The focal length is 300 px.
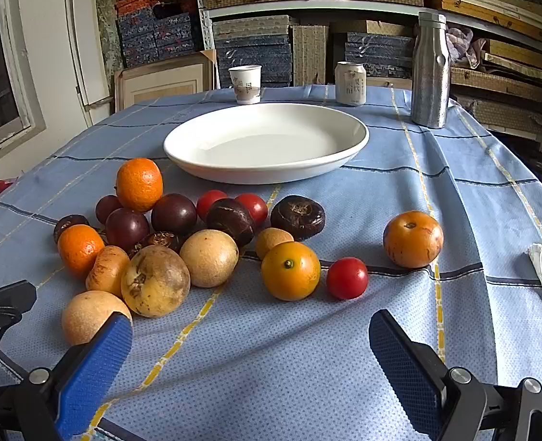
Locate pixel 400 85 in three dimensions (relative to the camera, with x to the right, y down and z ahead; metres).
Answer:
(0.633, -0.652, 1.230)

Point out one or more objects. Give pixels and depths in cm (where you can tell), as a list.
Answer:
- plain white plate (267, 143): 39.0 cm
- light blue tablecloth (467, 201)

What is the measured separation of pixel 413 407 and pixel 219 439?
0.08m

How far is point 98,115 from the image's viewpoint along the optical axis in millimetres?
1452

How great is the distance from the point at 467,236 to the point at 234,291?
0.19m

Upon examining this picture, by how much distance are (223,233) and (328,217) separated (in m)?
0.10

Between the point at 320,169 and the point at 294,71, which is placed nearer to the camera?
the point at 320,169

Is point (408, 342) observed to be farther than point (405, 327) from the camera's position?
No

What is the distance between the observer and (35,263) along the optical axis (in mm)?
227

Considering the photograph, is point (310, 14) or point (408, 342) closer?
point (408, 342)

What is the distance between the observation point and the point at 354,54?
1.22 meters

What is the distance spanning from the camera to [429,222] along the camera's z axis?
18.7 centimetres

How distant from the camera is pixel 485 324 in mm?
141

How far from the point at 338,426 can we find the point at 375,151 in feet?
1.11

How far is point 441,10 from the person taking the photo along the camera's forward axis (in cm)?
94.1

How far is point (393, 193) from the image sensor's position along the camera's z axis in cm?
28.5

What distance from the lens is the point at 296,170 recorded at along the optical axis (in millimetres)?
267

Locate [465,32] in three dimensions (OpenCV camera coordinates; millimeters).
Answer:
(954, -908, 985)
